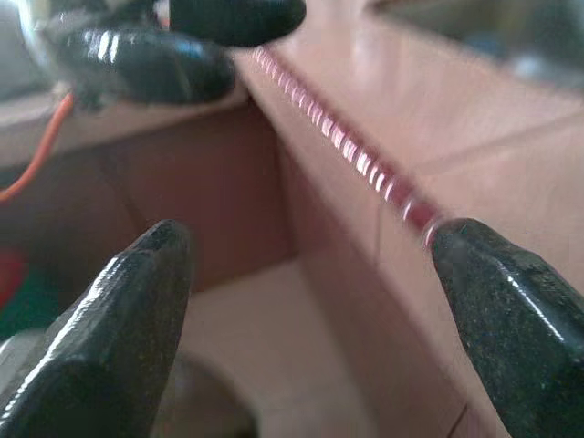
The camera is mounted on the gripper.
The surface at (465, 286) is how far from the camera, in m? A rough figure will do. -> 0.08 metres or so.
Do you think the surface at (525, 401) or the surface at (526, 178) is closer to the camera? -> The surface at (525, 401) is closer to the camera.
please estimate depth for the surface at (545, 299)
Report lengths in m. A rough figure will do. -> About 0.06 metres.
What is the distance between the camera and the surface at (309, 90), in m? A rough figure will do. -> Estimated at 0.32 metres.
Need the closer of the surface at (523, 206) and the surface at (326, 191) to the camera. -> The surface at (523, 206).
